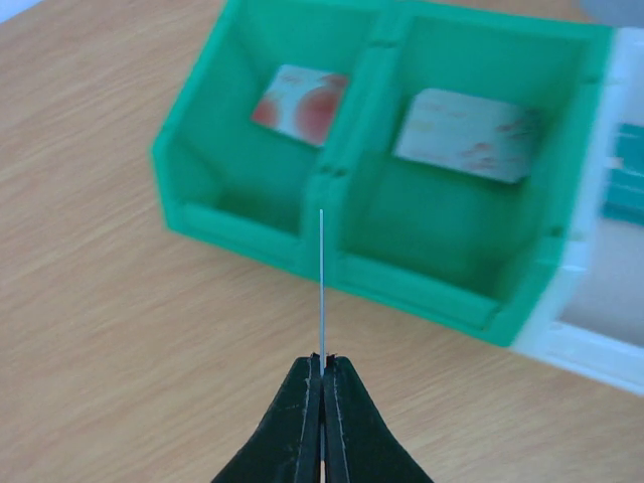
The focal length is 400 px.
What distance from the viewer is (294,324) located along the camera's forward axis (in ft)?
0.921

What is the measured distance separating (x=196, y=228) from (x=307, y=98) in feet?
0.454

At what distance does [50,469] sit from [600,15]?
54.9 centimetres

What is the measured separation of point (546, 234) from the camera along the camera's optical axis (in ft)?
0.628

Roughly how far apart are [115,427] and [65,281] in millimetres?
128

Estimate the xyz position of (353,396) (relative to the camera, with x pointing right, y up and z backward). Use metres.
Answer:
(0.006, -0.029, -0.072)

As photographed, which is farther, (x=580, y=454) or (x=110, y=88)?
(x=110, y=88)

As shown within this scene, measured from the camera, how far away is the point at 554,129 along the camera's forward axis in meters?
0.237

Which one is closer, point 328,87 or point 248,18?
point 248,18

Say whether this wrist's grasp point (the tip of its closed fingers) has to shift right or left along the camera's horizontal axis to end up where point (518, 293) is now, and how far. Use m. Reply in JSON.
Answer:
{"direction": "right", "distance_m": 0.102}

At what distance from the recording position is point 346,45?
0.942 feet

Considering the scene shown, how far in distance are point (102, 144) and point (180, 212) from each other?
153 mm

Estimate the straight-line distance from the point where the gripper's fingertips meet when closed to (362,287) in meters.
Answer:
0.149

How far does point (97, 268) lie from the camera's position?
1.071 ft

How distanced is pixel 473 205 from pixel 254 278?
166mm

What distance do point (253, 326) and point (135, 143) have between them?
20.4 centimetres

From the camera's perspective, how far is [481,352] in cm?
25.2

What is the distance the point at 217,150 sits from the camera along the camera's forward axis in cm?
29.9

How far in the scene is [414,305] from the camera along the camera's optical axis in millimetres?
233

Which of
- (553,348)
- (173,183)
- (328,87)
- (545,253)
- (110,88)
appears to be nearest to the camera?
(545,253)

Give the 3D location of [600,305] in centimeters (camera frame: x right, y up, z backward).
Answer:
(17.5, -4.2, -24.4)

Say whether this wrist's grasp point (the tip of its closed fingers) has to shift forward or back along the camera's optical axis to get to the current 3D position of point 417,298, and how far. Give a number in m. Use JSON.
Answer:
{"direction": "forward", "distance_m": 0.135}

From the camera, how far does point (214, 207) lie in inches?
12.25

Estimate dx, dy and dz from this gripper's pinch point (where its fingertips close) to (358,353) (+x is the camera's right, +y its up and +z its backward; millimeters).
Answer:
(26, -44, -171)

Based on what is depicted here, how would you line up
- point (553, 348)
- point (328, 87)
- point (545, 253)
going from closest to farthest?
point (545, 253) < point (553, 348) < point (328, 87)

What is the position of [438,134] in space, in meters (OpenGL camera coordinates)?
(0.086, 0.075, -0.285)

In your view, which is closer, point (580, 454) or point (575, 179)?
point (575, 179)
